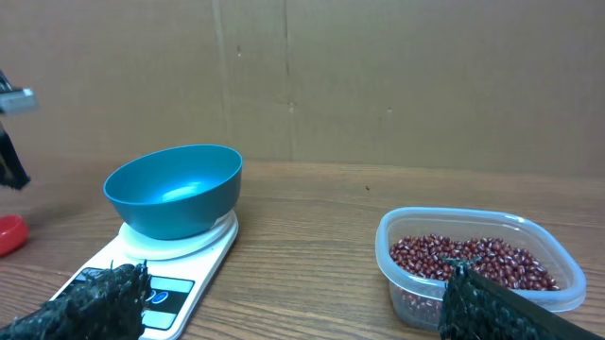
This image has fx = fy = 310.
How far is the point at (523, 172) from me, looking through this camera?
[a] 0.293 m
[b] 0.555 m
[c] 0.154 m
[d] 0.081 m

[b] 0.555 m

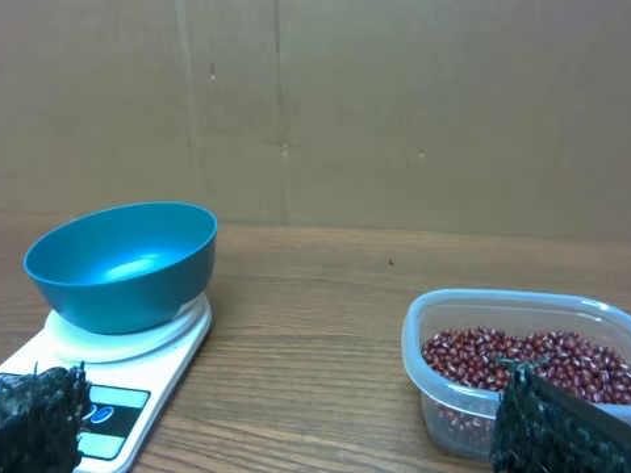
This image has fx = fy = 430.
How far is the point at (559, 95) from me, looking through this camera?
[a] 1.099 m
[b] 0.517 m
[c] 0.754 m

[b] 0.517 m

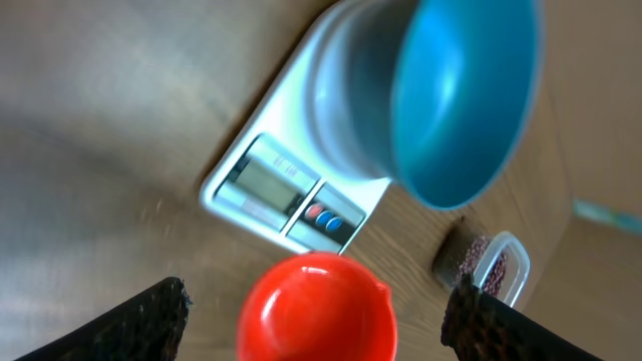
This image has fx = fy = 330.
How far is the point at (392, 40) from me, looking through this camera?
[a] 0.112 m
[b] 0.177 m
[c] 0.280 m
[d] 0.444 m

[b] 0.177 m

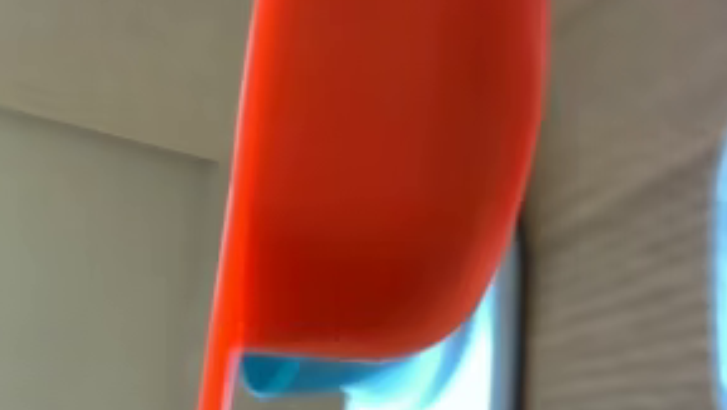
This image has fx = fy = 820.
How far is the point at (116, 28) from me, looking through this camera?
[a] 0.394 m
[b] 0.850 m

[b] 0.850 m

